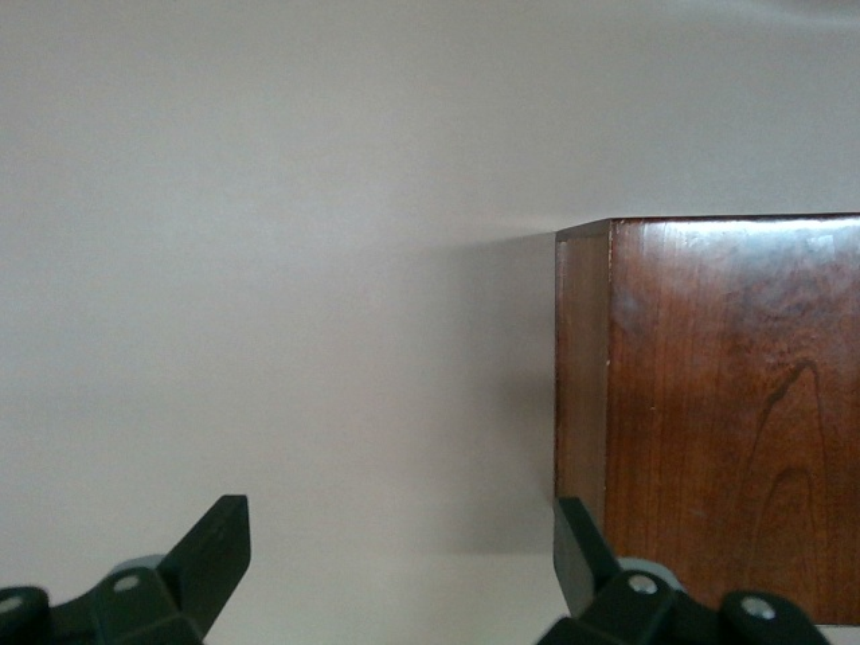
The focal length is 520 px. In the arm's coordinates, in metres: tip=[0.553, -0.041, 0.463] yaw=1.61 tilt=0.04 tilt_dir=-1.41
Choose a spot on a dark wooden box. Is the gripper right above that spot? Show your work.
Dark wooden box: pixel (708, 329)
Where the gripper would land: (440, 343)
Offset right in the image: about 0.218 m
Offset up in the image: about 0.032 m
Image right, in the arm's axes = (cos(yaw), sin(yaw)) = (cos(1.61), sin(1.61)) = (-0.039, 0.999)
Image up, in the arm's axes = (-sin(yaw), cos(yaw)) = (-0.999, -0.039)
Move = offset right * image right + offset up * image up = 0.218 * (-0.039, 0.999) + 0.032 * (-0.999, -0.039) = (-0.040, 0.217) m
New position = tip + move = (0.553, -0.041) + (-0.040, 0.217) = (0.513, 0.176) m
Length of the move = sqrt((-0.040)^2 + 0.217^2) = 0.221 m
Lined up (within 0.02 m)? 0.221 >= 0.02, so no
